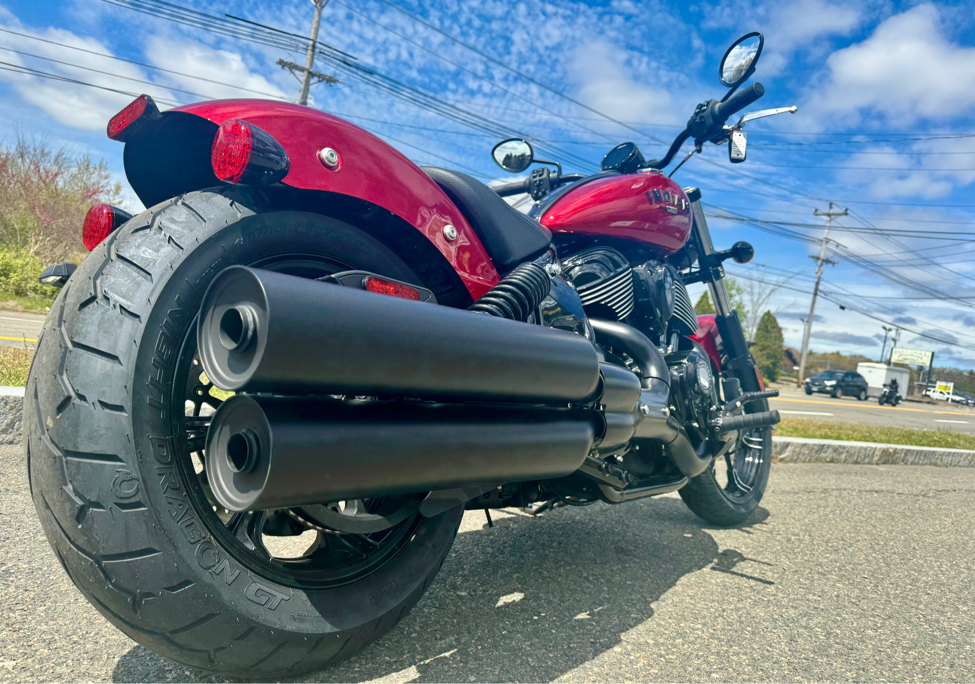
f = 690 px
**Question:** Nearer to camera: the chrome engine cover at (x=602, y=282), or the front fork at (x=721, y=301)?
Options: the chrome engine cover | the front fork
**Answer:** the chrome engine cover

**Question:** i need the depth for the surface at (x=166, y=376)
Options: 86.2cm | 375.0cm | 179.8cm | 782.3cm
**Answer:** 86.2cm

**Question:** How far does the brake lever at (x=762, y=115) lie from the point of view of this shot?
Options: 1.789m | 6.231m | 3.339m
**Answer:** 1.789m

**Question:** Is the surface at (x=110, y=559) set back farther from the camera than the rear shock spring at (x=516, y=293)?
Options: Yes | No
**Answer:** No

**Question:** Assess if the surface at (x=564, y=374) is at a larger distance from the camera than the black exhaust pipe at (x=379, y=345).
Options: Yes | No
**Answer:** Yes

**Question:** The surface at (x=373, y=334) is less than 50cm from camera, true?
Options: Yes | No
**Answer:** No

